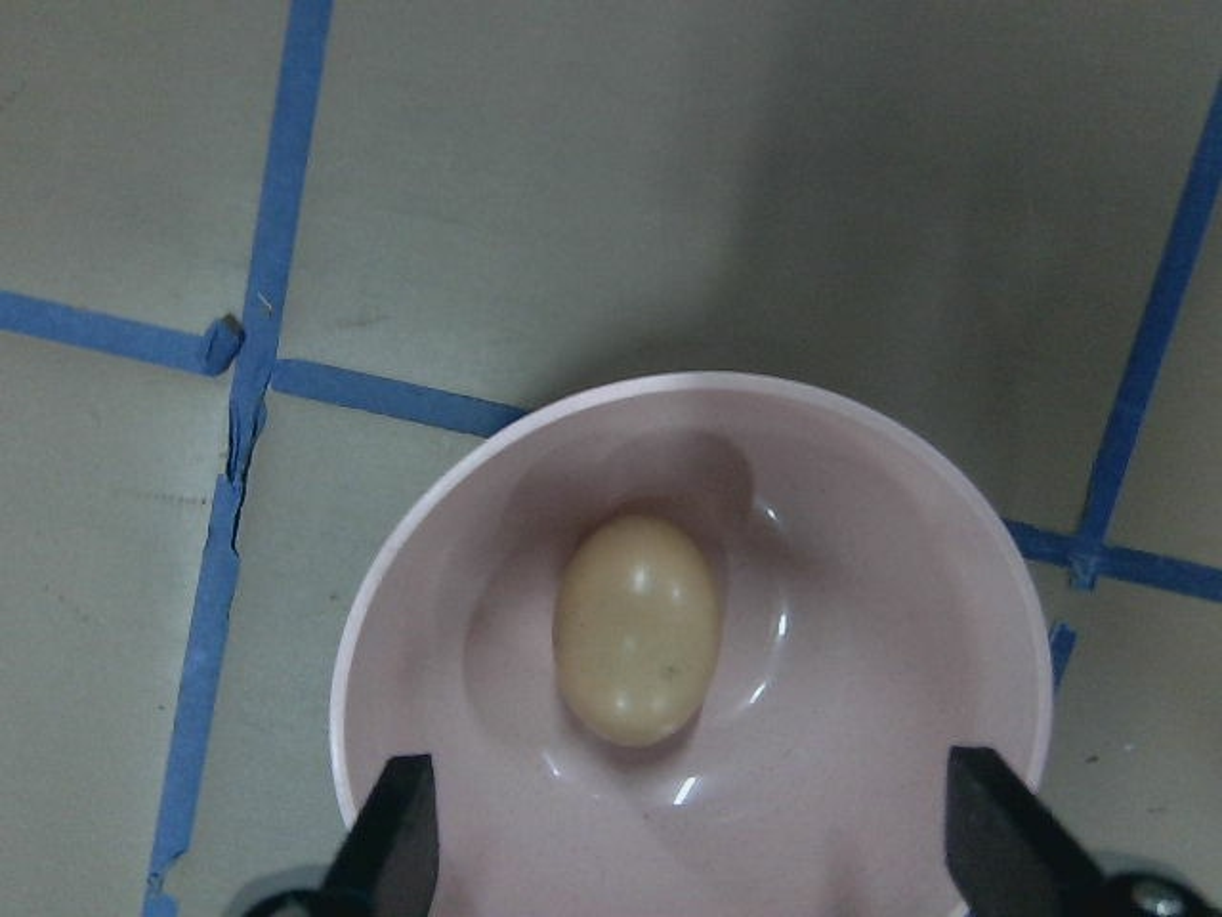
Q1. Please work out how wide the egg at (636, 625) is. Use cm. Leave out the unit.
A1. 4

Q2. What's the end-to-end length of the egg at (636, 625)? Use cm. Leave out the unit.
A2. 6

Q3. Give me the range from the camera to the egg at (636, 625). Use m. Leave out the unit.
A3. 0.20

